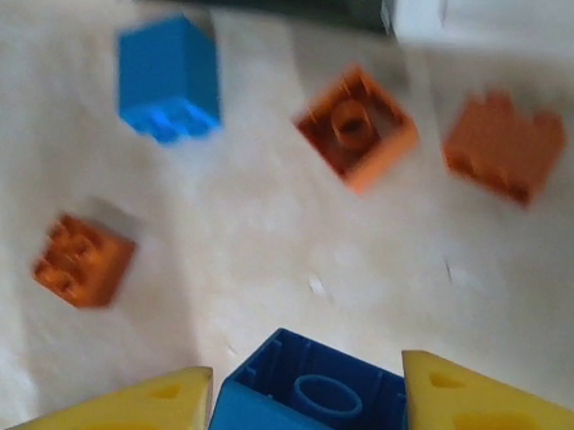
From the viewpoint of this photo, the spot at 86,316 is two hundred thirty millimetres away.
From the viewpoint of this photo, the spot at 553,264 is one hundred seventy millimetres away.
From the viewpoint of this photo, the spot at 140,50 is two hundred four millimetres away.
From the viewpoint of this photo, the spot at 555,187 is one hundred seventy-four millimetres away.
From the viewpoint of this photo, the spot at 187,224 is two hundred twenty millimetres away.
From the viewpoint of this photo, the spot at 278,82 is two hundred sixteen millimetres away.
